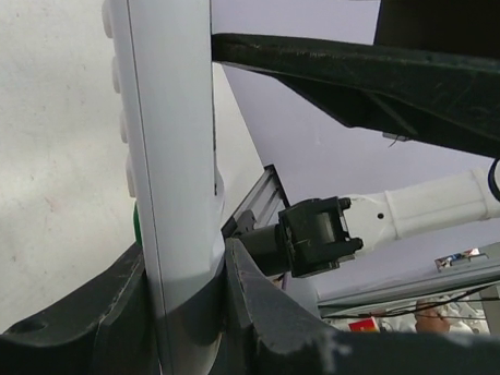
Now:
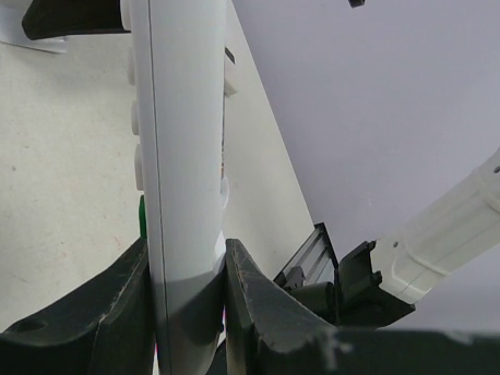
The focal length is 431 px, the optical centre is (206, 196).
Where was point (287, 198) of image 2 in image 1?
[235, 142]
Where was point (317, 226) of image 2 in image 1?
[266, 168]
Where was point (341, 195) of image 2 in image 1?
[289, 136]
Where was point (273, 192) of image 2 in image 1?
[220, 137]
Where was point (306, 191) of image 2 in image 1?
[254, 133]
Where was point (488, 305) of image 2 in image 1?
[429, 233]
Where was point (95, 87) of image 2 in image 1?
[9, 34]
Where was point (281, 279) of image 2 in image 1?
[231, 224]
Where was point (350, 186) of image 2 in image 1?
[298, 126]
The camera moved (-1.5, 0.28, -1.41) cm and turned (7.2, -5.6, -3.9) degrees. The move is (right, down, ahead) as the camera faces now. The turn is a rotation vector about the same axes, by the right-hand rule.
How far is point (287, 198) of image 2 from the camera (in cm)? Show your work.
Match in image 1: (235, 142)
Lens distortion: small
With the camera's turn undone = (235, 142) rotated by (-7.2, 5.6, 3.9) degrees = (279, 200)
Parallax in x = 279 - 287 = -8 px, too small to triangulate
Depth ≈ 70.5 cm
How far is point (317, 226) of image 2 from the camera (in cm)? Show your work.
Match in image 1: (266, 168)
Lens distortion: small
With the camera's turn undone = (266, 168) rotated by (-7.2, 5.6, 3.9) degrees = (310, 228)
Parallax in x = 310 - 317 = -7 px, too small to triangulate
Depth ≈ 81.2 cm
